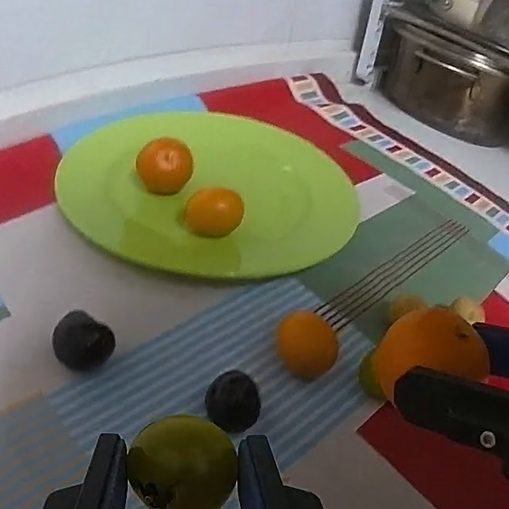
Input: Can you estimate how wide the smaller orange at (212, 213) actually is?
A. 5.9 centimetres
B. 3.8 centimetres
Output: B
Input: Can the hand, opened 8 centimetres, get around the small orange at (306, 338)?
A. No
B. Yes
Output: B
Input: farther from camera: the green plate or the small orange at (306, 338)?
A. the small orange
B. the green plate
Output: B
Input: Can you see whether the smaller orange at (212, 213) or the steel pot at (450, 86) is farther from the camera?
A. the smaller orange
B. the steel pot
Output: B
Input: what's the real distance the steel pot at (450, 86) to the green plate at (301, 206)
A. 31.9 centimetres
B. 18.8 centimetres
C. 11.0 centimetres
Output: A
